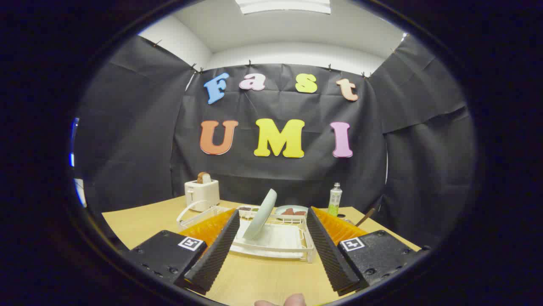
### Estimate the distance between the camera and the point at (236, 71). Round it.
1.04 metres

### What is the Euclidean distance between the point at (206, 195) and the point at (352, 160)? Round it.
1.00 metres

### Depth estimate for the point at (242, 252), please. Round it.
0.27 metres

### distance from camera to the point at (216, 245)? Round it.
0.07 metres

### Camera-wise, the point at (206, 195) or the point at (352, 160), which is closer?
the point at (206, 195)

